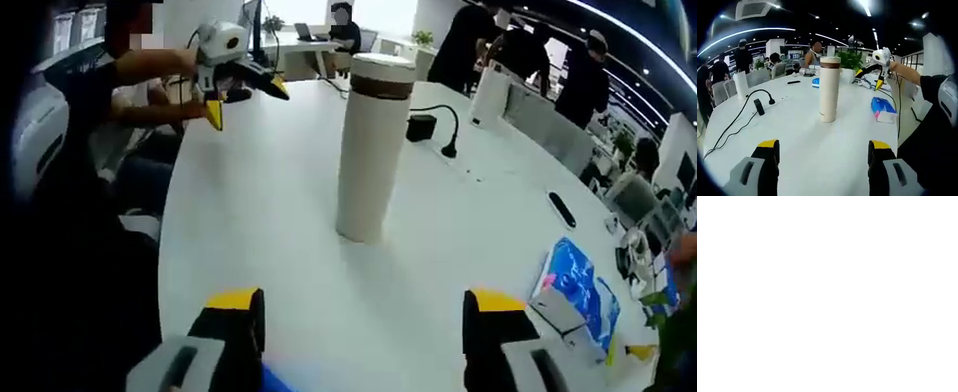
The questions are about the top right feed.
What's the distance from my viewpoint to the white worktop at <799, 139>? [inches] Estimated at 9.3 inches.
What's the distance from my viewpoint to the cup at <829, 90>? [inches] Estimated at 9.7 inches.
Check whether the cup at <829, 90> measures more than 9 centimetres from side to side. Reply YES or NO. NO.
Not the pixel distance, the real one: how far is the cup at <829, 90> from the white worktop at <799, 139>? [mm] About 174 millimetres.
